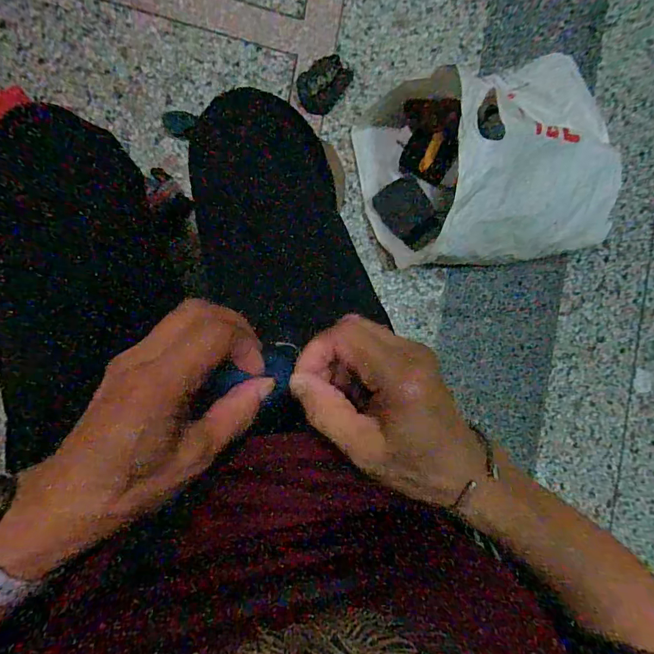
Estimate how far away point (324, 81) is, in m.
0.780
